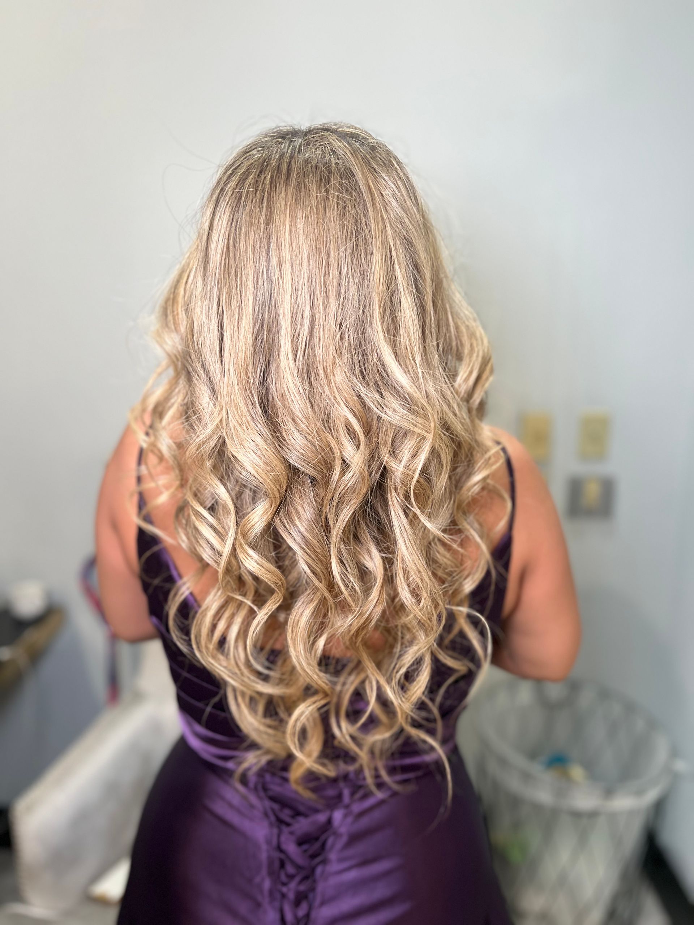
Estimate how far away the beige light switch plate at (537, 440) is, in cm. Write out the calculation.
Endpoints: (536, 411), (536, 462)
Real size ≈ 11.0 cm
Size in the image = 462 − 411 = 51 px
Focal length ≈ 700 px
Distance from the camera = focal length × real size / size in the image = 700 × 11.0 / 51 = 151.0 cm
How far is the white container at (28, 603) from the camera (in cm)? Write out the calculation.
Endpoints: (28, 579), (28, 622)
Real size ≈ 9.6 cm
Size in the image = 622 − 579 = 43 px
Distance from the camera = focal length × real size / size in the image = 700 × 9.6 / 43 = 156.3 cm
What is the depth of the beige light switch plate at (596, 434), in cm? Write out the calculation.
Endpoints: (595, 412), (593, 461)
Real size ≈ 10.7 cm
Size in the image = √((595 − 593)² + (461 − 412)²) = 49 px
Distance from the camera = focal length × real size / size in the image = 700 × 10.7 / 49 = 152.9 cm
